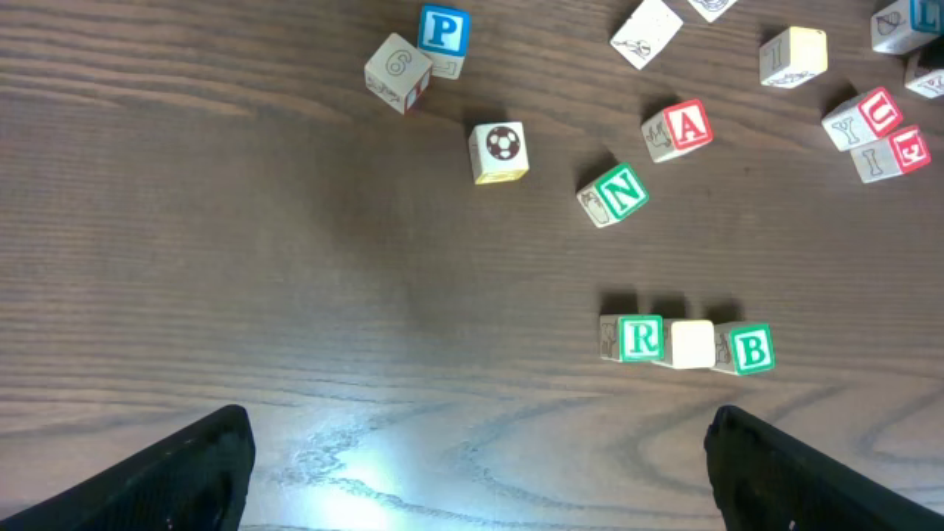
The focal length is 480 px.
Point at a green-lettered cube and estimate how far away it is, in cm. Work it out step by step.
Position in the image: (630, 332)
Edge pixels: (601, 339), (663, 339)
Size in pixels = 663 − 601 = 62 px
True size ≈ 3.9 cm
Depth = focal length × true size ÷ size in pixels = 480 × 3.9 ÷ 62 = 30.2 cm
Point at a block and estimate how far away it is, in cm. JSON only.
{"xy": [794, 56], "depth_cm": 33.4}
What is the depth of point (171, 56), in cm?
29.5
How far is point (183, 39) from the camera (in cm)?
29.7
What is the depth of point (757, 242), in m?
0.355
